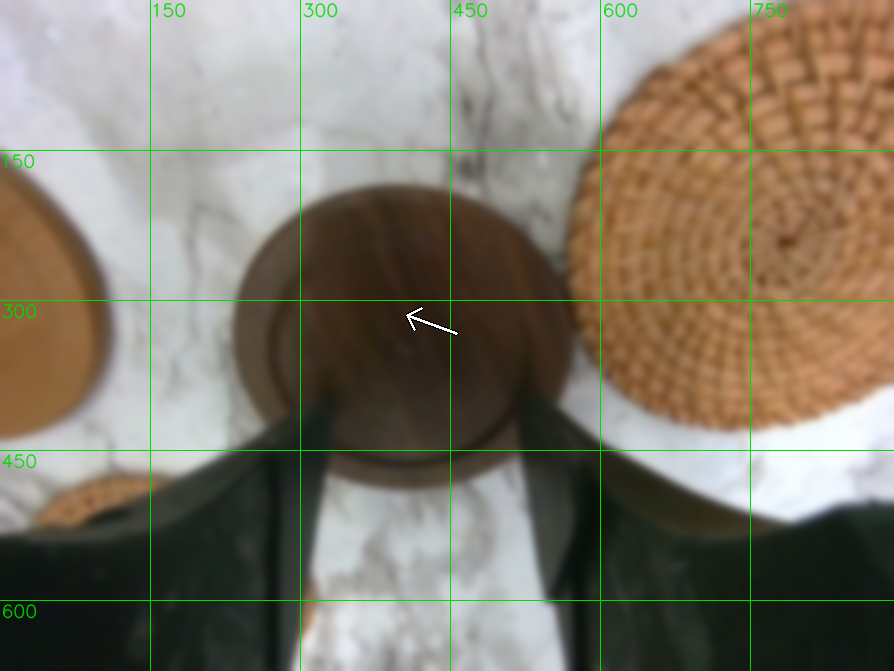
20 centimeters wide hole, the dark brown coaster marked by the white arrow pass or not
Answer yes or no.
yes

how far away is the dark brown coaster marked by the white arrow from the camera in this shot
Depth: 13.5 centimeters.

